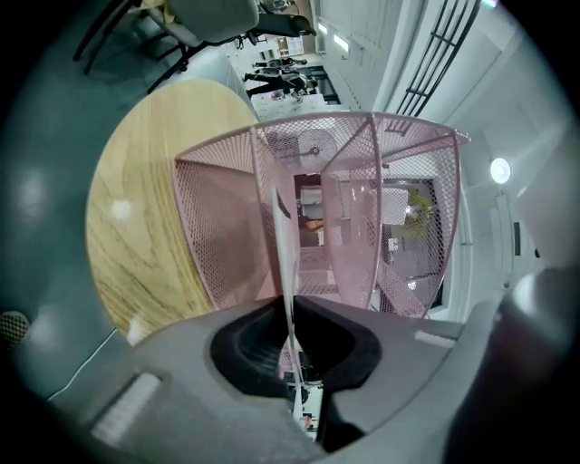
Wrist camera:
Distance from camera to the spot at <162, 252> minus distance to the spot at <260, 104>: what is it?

roughly -9.1 feet

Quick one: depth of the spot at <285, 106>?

roughly 9.1 feet

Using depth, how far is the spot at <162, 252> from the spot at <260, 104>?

roughly 14.6 feet

